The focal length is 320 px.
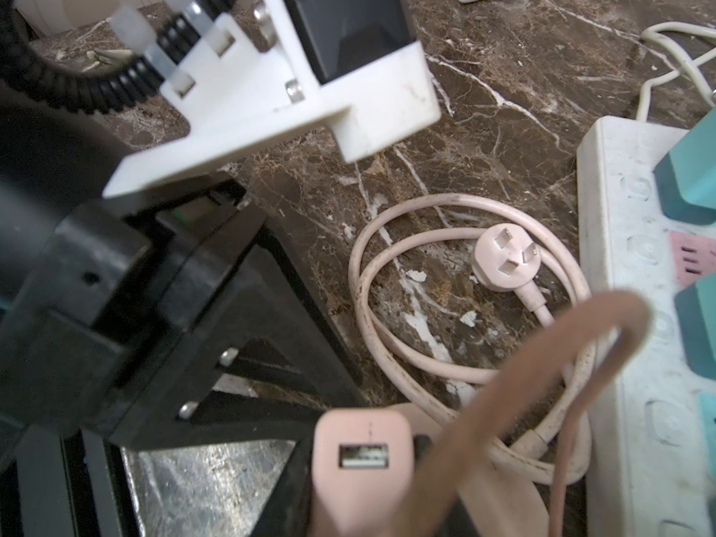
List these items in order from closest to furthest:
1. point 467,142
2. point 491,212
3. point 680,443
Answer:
1. point 680,443
2. point 491,212
3. point 467,142

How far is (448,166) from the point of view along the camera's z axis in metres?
0.241

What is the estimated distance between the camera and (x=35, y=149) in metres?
0.084

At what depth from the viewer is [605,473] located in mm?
134

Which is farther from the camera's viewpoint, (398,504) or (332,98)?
(332,98)

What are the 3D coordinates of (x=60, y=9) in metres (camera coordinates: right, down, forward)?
(-0.330, -0.269, 0.367)

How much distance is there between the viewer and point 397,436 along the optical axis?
7.1cm

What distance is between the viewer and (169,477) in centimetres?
15.7

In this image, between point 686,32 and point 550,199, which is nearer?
point 550,199

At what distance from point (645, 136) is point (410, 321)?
194 mm

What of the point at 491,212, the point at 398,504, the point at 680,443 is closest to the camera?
the point at 398,504

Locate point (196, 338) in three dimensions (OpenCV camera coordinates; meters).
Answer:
(-0.043, 0.017, 0.086)

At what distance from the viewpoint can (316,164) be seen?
0.245 meters

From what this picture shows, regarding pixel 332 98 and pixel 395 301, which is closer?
pixel 332 98

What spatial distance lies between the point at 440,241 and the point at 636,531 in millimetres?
152

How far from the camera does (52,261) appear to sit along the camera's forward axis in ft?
0.198

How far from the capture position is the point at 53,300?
63 millimetres

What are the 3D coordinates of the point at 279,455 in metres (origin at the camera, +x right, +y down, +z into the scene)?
(-0.038, 0.086, 0.159)

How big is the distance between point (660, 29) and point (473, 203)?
0.301 meters

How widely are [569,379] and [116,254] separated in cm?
19.0

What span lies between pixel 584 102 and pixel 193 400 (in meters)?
0.341

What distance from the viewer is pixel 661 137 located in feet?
0.677

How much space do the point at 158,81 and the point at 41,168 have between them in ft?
0.118
